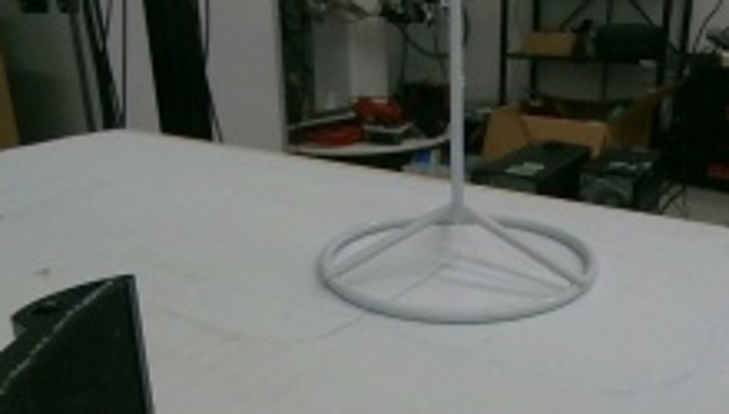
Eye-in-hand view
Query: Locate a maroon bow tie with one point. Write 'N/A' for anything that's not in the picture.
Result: N/A
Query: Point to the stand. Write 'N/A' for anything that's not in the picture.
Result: 458,266
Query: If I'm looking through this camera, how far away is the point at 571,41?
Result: 10.3ft
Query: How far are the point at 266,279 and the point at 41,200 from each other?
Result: 0.8ft
